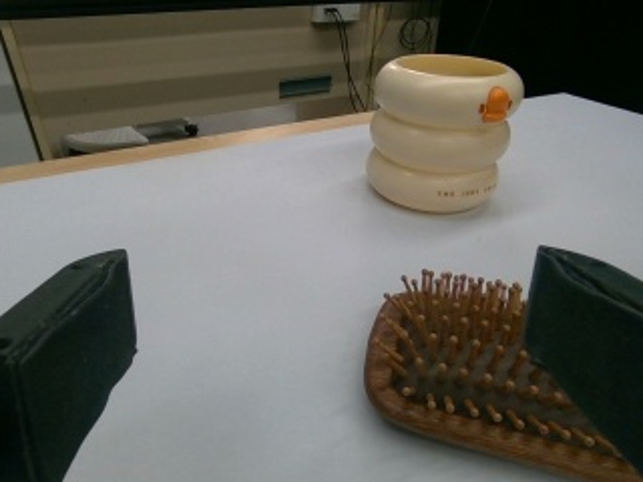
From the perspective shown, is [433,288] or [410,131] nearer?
[433,288]

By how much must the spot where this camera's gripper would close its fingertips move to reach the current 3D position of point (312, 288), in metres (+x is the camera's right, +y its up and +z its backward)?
(-0.006, -0.020, -0.145)

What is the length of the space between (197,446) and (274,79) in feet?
4.970

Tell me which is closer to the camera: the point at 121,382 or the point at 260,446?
the point at 260,446

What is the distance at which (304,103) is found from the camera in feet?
5.387

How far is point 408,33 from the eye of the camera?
169.5 centimetres

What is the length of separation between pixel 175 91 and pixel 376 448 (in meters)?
1.427

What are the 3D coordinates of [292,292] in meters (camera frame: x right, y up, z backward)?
(-0.017, -0.030, -0.255)

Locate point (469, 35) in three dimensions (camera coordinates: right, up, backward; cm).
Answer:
(46.5, 65.4, -141.9)

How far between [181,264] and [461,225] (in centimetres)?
20.0

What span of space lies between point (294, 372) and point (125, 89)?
4.471 ft

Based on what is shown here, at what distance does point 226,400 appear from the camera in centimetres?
19.0

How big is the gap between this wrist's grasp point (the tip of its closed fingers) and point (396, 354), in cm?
9.0

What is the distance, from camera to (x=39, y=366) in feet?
0.188

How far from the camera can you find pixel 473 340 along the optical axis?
0.611 feet

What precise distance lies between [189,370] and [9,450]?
15.3cm

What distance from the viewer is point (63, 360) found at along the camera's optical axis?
6.3cm

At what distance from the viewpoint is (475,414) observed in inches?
6.67

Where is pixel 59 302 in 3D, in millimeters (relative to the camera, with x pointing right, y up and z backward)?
(-42, -10, -66)

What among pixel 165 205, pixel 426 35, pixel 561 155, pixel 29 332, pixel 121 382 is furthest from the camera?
pixel 426 35

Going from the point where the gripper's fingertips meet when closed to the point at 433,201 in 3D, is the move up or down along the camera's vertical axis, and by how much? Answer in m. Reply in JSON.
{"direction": "up", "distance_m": 0.036}

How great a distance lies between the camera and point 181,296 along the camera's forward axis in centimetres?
24.6

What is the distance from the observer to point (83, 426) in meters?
0.069

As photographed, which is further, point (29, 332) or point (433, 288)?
point (433, 288)

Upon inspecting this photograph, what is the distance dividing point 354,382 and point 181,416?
3.09 inches

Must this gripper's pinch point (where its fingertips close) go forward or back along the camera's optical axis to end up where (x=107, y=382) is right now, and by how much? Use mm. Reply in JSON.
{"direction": "back", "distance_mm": 37}

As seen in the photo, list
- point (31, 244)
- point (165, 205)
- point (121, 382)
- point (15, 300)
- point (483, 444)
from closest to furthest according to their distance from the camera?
point (483, 444) → point (121, 382) → point (15, 300) → point (31, 244) → point (165, 205)
